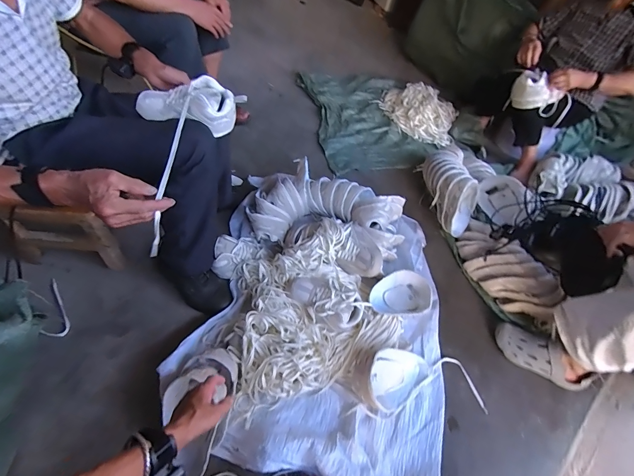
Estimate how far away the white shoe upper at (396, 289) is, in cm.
101.8
